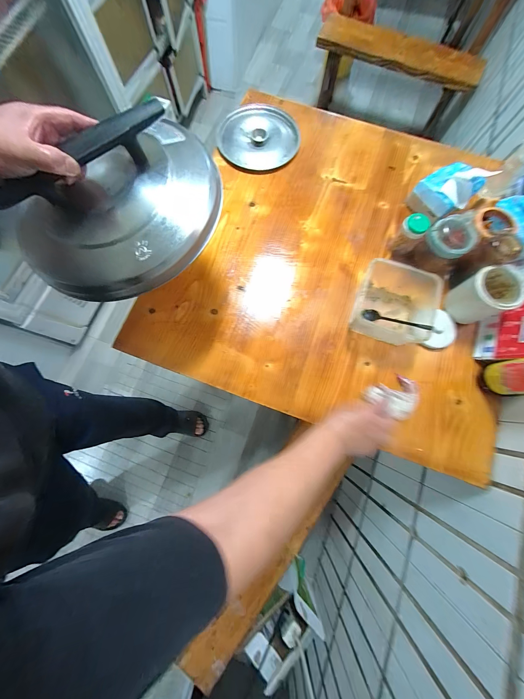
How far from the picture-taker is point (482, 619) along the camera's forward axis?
388mm

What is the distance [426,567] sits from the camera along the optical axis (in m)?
0.511

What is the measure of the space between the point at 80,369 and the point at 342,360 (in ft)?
3.880

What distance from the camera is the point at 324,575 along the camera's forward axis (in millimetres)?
863

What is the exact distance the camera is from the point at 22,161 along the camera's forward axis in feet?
0.856

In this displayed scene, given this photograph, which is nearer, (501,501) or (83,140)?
(83,140)

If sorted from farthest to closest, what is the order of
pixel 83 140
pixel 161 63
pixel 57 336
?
pixel 161 63 → pixel 57 336 → pixel 83 140

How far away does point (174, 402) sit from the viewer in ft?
3.694

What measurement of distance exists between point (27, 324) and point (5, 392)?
871 millimetres

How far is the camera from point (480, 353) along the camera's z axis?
491 millimetres

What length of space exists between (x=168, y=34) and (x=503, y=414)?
1895mm

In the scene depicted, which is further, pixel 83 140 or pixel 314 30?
pixel 314 30

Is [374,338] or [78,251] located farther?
[374,338]

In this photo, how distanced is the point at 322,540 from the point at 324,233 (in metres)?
1.128

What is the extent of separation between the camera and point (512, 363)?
1.420 feet

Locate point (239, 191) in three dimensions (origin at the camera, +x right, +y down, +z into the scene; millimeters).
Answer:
(-56, -391, 593)

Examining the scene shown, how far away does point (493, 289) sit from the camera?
1.550ft

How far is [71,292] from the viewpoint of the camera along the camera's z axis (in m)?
0.333

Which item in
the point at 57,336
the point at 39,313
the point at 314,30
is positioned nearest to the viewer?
the point at 39,313

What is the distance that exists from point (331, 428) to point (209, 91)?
2.187 meters

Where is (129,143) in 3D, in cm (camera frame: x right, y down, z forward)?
(-16.8, -26.1, 30.3)

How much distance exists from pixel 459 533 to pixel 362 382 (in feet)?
1.150

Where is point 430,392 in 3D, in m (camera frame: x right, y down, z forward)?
(0.342, 0.088, 0.486)
